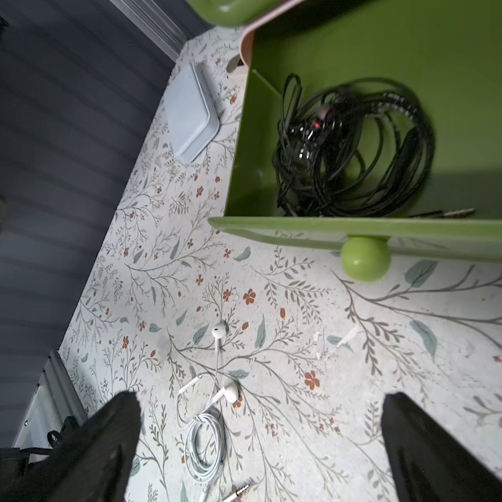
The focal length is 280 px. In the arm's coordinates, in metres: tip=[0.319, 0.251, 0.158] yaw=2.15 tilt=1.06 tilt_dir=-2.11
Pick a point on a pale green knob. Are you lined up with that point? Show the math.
Pale green knob: at (366, 252)
Where the gripper would land if lowered straight down: (391, 398)
Offset right in the picture: about 0.029 m (measured in the arm's xy plane; from this camera angle, the point appears left of the landing spot)
Offset up in the picture: about 0.060 m
Picture right, in the arm's axes = (cos(yaw), sin(yaw)) = (cos(2.15), sin(2.15)) = (-0.547, 0.837)
Picture up, in the arm's axes = (-sin(yaw), cos(yaw)) = (-0.837, -0.547)
Move = offset right * picture right + offset up * picture up = 0.029 * (-0.547, 0.837) + 0.060 * (-0.837, -0.547) = (-0.066, -0.009) m
New position = tip + move = (0.319, 0.251) + (-0.066, -0.009) = (0.253, 0.242) m
Length of the move = sqrt((-0.066)^2 + (-0.009)^2) = 0.067 m
Lined up (within 0.02 m)? 0.067 >= 0.02, so no
